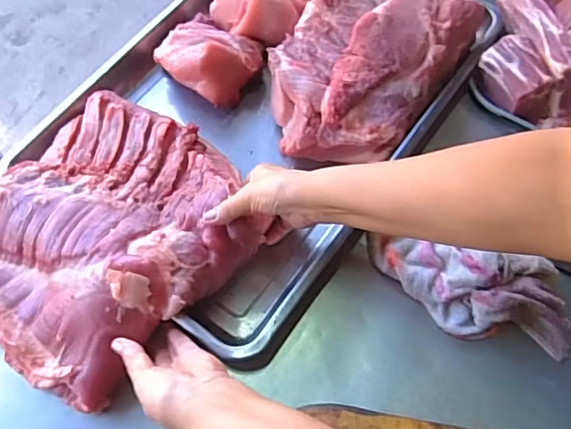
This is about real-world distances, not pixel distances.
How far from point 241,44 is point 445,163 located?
369 mm

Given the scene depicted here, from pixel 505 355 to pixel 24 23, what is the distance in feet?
5.993

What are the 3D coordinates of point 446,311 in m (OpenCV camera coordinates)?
(0.173, 0.103, 0.574)

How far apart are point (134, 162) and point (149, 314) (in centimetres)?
19.1

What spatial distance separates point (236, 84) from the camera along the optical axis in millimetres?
678

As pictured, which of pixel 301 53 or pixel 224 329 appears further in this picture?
pixel 301 53

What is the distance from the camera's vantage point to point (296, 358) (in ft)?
1.863

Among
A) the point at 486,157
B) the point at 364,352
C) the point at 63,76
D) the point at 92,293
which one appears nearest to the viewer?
the point at 486,157

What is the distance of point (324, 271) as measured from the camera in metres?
0.578

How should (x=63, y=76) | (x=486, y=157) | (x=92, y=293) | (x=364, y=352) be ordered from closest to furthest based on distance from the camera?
1. (x=486, y=157)
2. (x=92, y=293)
3. (x=364, y=352)
4. (x=63, y=76)

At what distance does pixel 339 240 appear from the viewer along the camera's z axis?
1.918 ft

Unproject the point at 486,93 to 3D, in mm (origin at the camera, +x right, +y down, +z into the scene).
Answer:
(257, -155, 681)

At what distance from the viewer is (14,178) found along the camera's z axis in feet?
1.903

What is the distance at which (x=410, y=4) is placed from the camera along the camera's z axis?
2.192ft

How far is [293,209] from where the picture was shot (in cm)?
51.3

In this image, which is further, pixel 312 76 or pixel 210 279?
pixel 312 76

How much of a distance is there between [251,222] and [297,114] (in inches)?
6.01

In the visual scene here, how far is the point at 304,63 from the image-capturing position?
66.7 centimetres

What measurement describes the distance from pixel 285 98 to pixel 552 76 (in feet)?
1.036

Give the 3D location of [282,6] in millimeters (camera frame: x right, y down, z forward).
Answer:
(-4, -273, 691)

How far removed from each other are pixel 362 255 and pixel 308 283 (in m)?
0.085

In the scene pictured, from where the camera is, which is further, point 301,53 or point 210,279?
point 301,53

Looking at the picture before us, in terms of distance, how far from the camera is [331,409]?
452 mm
